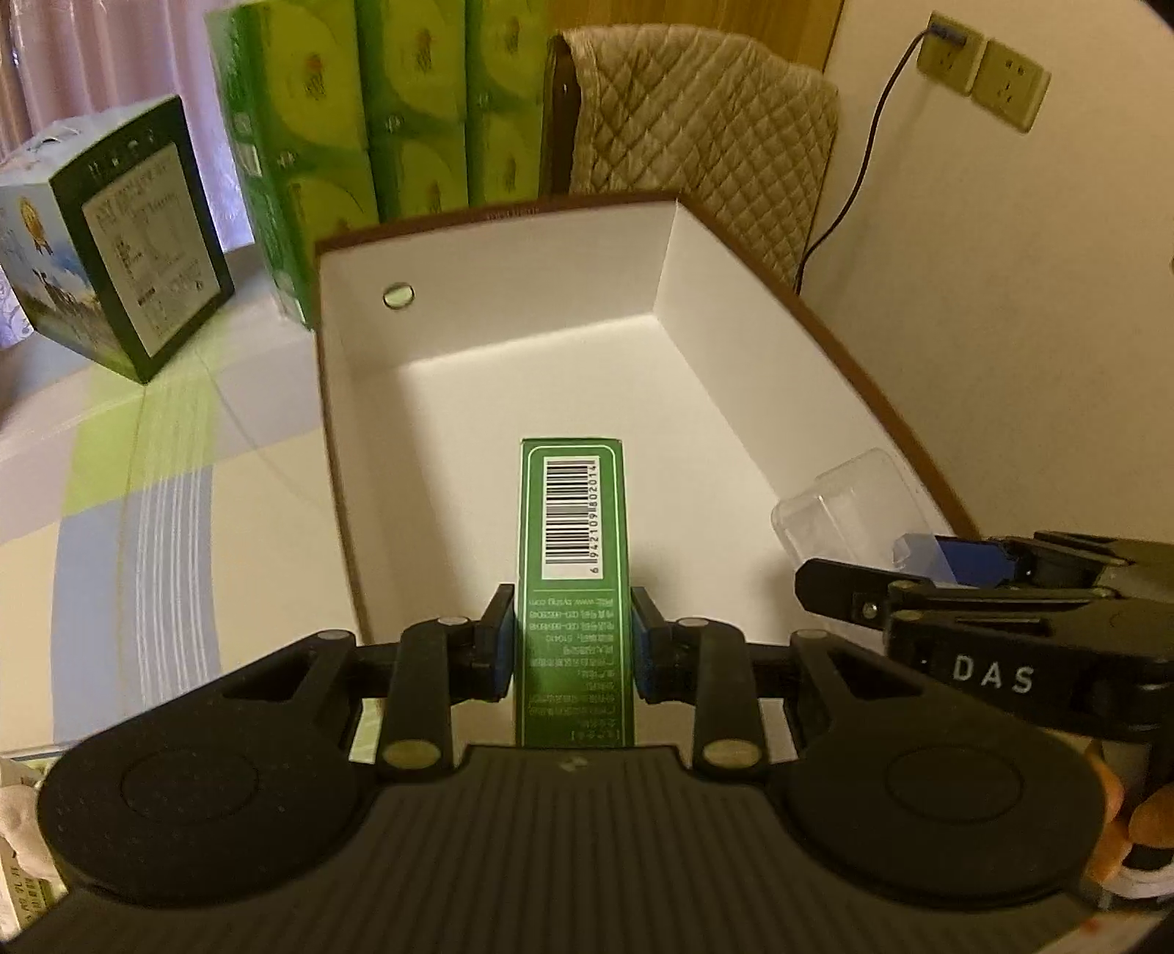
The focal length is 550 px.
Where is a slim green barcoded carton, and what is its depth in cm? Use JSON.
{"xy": [572, 693], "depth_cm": 12.3}
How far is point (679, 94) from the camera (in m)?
0.48
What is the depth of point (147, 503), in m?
0.29
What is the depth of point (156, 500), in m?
0.29
